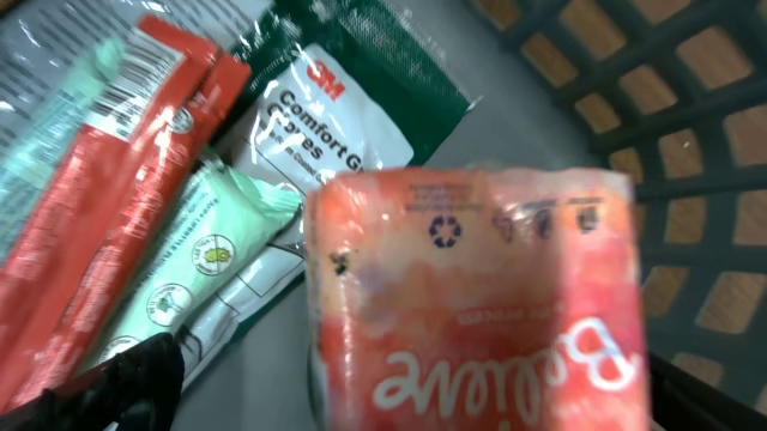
Would pulling the orange-pink packet near (481, 337) toward the barcode near (152, 59) mean dragging it to the right in the image?
(a) yes
(b) no
Answer:
(b) no
With x increasing to the right across the image, is the x-coordinate of the orange-pink packet near (481, 337) greater than that of the barcode near (152, 59)?
(a) yes
(b) no
Answer:
(a) yes
